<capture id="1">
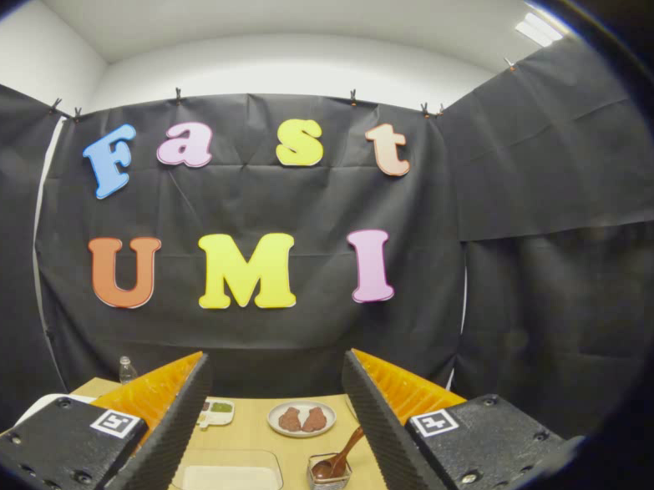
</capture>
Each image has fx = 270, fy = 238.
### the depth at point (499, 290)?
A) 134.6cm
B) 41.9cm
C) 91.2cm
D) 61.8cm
C

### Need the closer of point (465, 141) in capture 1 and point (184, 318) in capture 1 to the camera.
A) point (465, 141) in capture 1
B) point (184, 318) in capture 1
B

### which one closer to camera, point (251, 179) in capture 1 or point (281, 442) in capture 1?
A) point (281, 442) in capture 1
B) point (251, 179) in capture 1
A

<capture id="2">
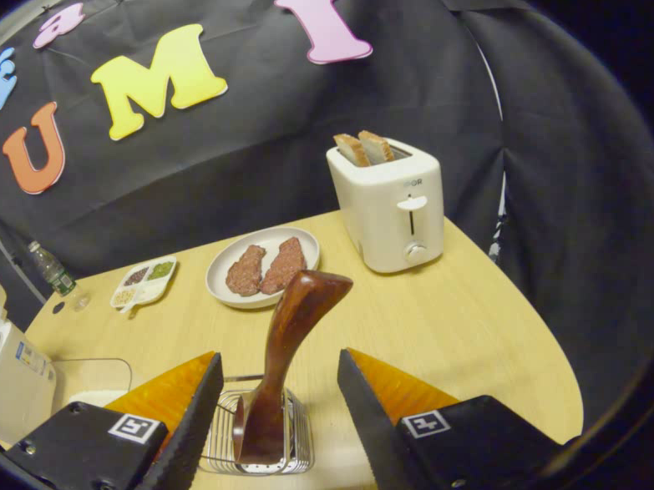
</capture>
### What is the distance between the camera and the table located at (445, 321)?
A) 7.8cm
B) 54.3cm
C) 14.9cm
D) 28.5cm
D

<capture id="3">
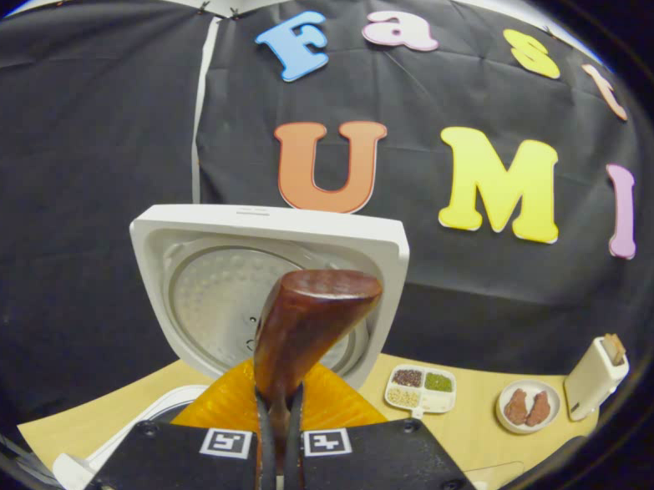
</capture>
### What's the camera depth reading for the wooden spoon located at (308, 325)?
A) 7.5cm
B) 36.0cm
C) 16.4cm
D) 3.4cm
A

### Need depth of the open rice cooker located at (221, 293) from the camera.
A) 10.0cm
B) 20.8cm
B

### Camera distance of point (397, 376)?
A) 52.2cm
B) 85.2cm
A

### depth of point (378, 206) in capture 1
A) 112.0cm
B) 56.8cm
A

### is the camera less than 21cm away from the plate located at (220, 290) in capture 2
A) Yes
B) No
B

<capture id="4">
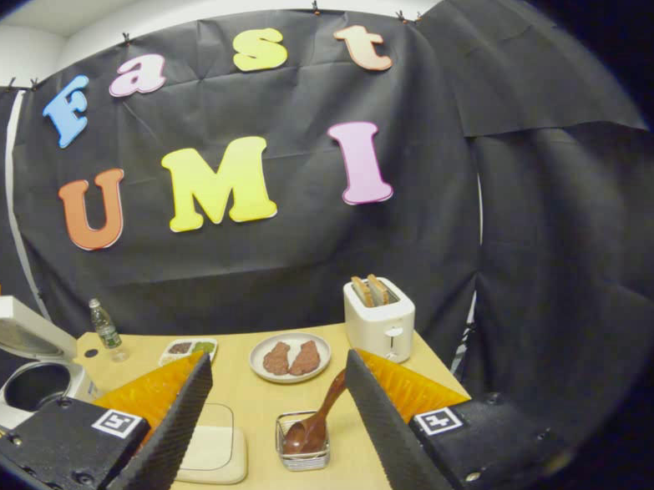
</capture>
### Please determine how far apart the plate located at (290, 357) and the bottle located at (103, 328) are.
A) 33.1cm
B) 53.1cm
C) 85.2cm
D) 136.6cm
B

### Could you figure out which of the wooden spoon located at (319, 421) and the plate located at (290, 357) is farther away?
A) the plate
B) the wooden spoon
A

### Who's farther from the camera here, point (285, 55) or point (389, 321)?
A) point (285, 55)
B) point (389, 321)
A

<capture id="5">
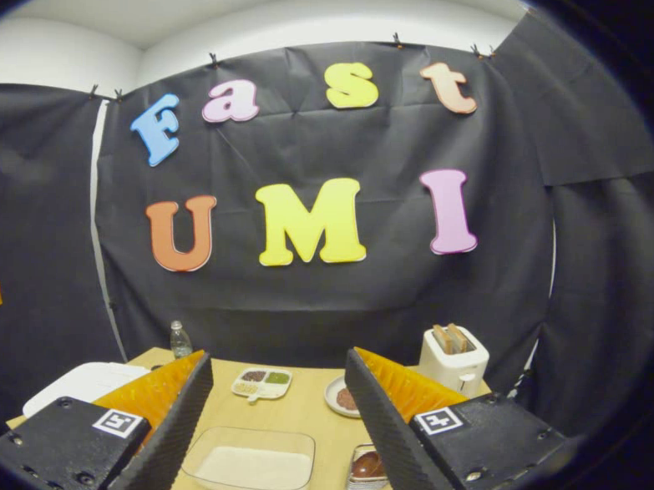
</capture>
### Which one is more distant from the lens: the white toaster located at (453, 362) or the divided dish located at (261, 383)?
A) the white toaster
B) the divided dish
B

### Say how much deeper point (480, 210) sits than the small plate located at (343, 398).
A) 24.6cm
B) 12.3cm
A

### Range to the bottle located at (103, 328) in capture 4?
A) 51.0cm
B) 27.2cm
A

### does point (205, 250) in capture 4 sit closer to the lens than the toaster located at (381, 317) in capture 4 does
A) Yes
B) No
B

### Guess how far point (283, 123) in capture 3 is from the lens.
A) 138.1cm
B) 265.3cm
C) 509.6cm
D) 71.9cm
D

